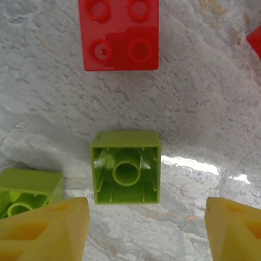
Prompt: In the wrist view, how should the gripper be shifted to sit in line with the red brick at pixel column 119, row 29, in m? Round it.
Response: left by 0.01m, up by 0.07m

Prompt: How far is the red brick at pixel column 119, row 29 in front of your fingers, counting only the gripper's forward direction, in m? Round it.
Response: 0.03m

